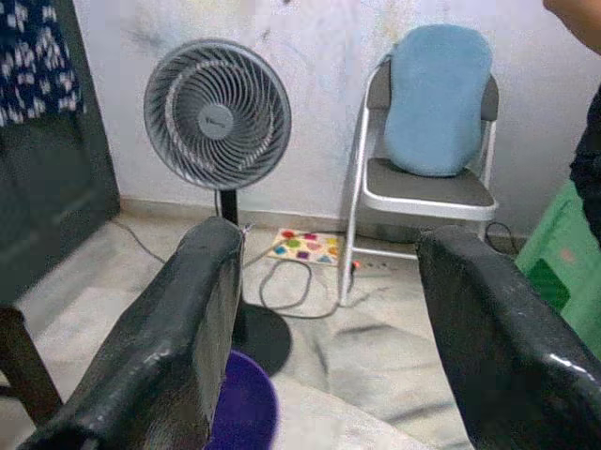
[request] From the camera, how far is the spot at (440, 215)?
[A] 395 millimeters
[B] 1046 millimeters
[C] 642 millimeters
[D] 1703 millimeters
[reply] B
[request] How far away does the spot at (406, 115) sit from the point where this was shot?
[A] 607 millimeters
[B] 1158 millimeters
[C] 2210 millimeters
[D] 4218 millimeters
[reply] B
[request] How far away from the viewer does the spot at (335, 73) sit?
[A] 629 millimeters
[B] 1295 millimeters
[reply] B
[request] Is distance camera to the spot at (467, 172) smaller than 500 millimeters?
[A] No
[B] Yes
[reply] A
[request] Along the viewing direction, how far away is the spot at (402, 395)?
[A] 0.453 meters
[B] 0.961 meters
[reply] B
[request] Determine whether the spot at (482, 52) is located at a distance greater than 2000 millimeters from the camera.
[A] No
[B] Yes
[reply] A
